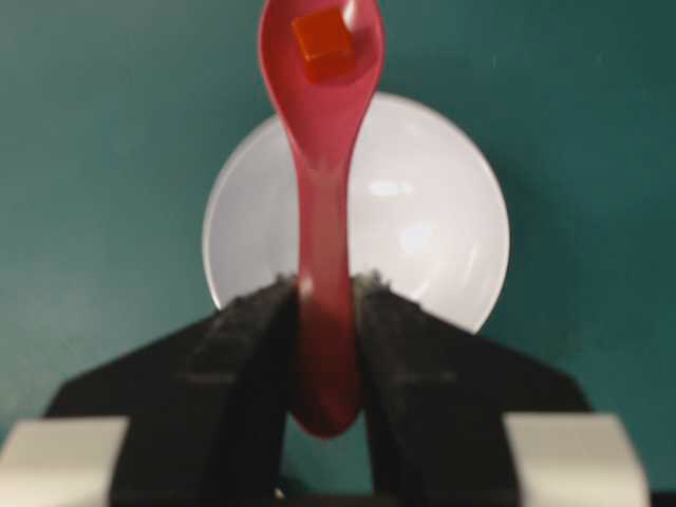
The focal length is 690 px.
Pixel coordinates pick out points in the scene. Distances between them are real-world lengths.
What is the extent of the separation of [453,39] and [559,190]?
123 mm

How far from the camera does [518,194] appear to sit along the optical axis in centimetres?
41.2

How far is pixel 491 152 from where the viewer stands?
421 millimetres

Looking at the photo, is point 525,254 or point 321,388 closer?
point 321,388

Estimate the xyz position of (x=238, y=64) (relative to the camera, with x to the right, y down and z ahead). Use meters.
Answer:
(-0.065, -0.135, 0.468)

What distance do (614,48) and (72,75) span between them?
0.365m

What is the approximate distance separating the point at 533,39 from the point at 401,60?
0.278ft

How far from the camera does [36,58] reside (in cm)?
49.4

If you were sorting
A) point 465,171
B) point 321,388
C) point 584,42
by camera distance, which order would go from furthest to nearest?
point 584,42 → point 465,171 → point 321,388

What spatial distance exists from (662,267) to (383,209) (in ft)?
0.530

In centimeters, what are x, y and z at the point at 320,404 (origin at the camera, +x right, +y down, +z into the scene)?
(-0.3, 3.2, 15.5)

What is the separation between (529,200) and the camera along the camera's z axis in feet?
1.344

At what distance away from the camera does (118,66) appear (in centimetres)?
48.2

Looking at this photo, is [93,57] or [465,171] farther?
[93,57]

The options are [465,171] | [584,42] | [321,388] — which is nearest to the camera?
[321,388]

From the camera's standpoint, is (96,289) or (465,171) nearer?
(465,171)

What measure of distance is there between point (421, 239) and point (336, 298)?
248 mm

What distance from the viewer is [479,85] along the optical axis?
435mm

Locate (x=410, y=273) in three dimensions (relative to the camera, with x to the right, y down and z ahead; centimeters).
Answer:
(4.4, 0.6, 39.8)

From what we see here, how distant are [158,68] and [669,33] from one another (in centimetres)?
33.4

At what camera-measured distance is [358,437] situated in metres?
0.386

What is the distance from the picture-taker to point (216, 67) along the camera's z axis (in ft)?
1.541

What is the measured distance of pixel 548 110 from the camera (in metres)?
0.424
